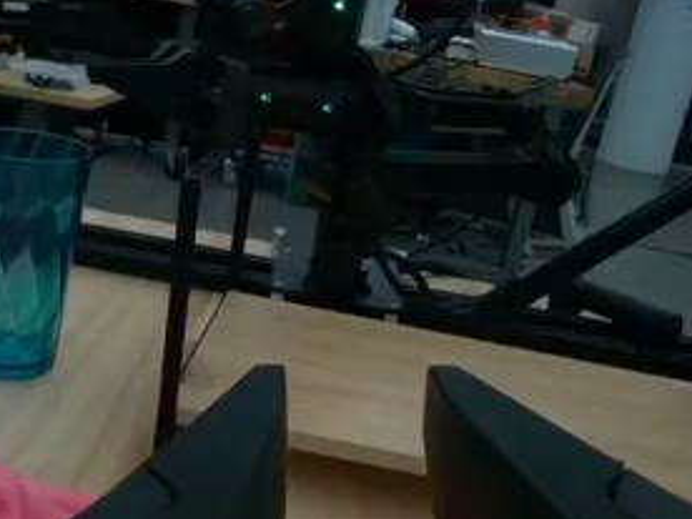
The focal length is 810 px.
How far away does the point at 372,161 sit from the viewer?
2.144 feet

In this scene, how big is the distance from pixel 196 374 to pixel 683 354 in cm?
47.1

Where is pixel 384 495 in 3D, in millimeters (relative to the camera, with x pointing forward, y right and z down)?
(493, 22, 143)

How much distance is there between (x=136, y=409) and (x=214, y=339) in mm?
71

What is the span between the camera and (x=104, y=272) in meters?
0.746

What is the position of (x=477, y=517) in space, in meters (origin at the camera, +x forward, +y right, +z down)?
(0.092, 0.015, 0.029)

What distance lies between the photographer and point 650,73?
4.743 meters

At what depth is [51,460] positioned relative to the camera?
1.491 feet

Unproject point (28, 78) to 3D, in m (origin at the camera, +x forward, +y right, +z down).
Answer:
(1.966, -0.788, -0.447)

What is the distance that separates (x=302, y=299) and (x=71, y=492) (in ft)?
1.180

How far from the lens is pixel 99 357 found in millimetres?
586

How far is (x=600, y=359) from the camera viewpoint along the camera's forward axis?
75.1cm

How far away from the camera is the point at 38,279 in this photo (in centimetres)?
51.1

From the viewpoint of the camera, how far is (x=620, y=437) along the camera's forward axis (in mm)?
542

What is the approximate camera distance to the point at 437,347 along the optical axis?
629 millimetres

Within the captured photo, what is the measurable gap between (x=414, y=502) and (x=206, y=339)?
0.177 m
